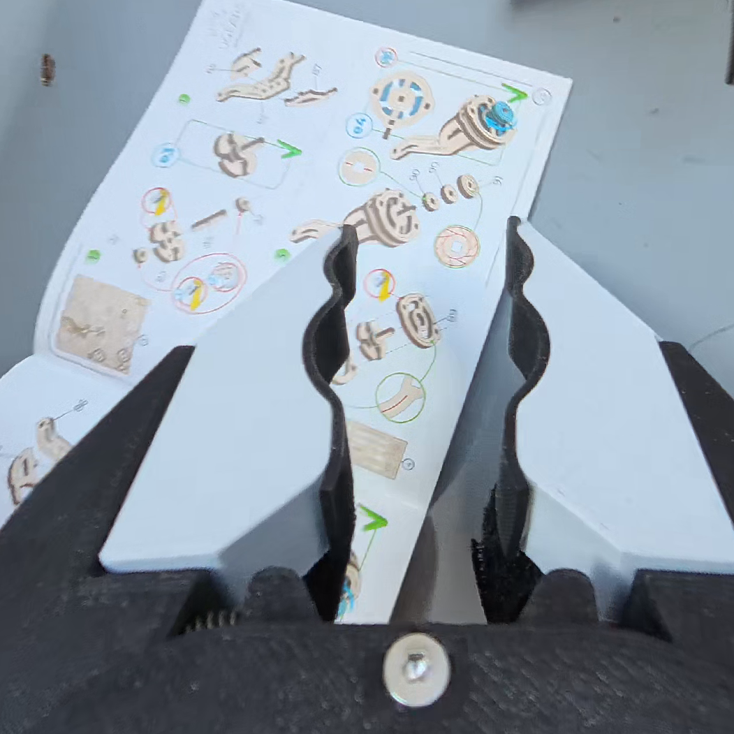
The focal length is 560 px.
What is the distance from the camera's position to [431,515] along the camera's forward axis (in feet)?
0.587

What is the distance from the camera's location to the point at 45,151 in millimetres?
211

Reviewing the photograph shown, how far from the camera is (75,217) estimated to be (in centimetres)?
20.7

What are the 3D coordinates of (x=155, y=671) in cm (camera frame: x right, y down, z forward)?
(-1.8, 2.6, 5.8)

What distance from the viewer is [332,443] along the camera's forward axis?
3.16 inches

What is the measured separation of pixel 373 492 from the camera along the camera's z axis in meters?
0.177

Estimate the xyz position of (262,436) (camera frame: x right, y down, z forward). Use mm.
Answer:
(-13, 9, 82)

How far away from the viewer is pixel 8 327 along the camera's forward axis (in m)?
0.209

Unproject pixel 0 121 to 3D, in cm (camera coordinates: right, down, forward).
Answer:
(-13.4, -9.4, 21.5)

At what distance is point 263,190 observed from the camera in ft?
0.633

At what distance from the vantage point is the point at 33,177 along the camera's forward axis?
21.1 centimetres

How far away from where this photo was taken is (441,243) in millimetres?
181
